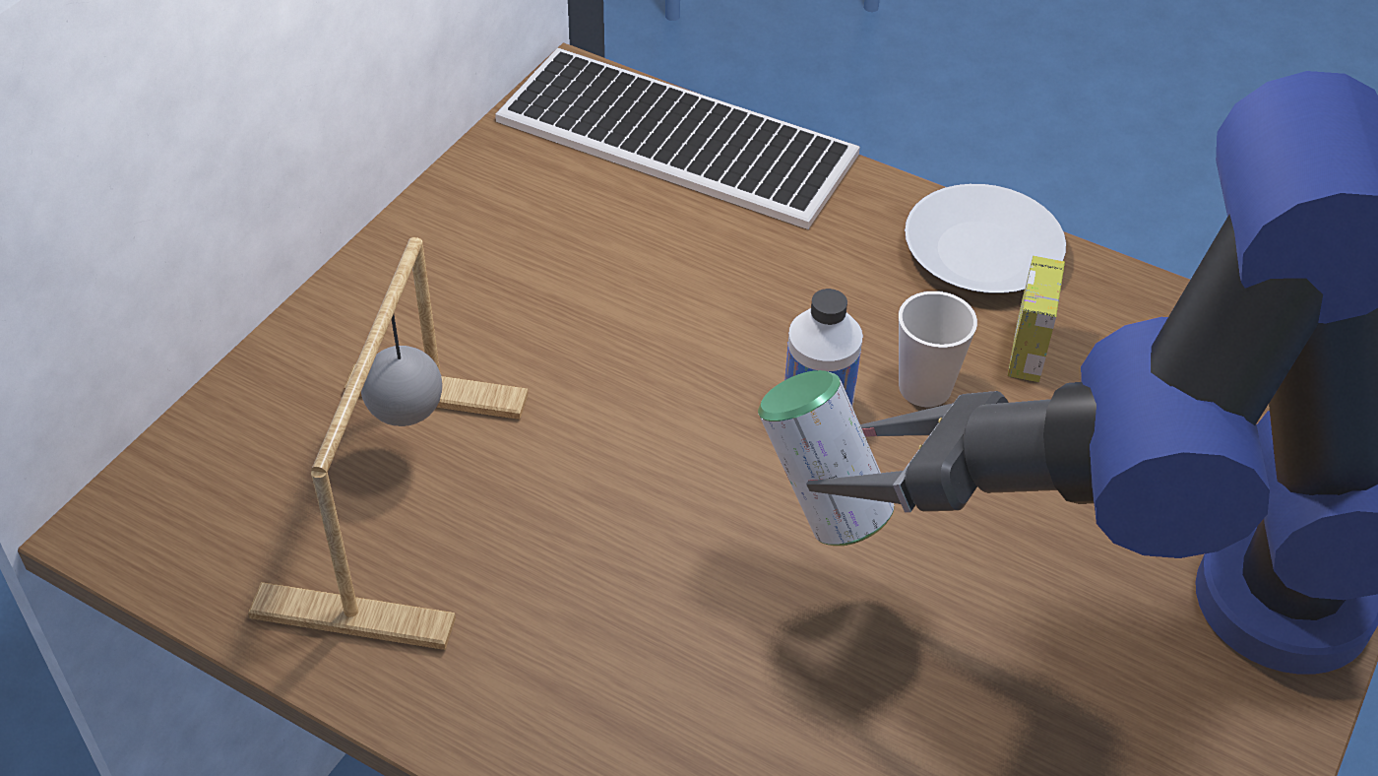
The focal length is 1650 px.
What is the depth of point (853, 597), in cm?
133.9
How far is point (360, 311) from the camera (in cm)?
154.6
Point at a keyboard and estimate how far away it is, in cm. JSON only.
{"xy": [681, 137], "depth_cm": 170.0}
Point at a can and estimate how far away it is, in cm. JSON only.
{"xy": [823, 451], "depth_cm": 121.7}
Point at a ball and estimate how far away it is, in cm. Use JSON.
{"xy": [403, 386], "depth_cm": 133.2}
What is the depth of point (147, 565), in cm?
134.6
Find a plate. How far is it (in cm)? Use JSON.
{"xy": [982, 236], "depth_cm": 162.6}
